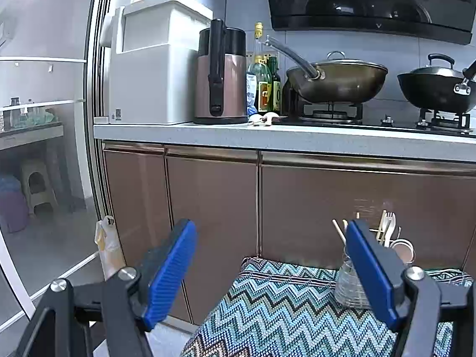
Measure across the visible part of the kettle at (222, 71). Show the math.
Real span ~ 13.1 cm
Edges: (196, 71), (246, 71)
Span in the image = 246 - 196 = 50 px
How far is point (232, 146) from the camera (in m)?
0.584
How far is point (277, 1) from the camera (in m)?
0.904
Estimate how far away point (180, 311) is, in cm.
76.3
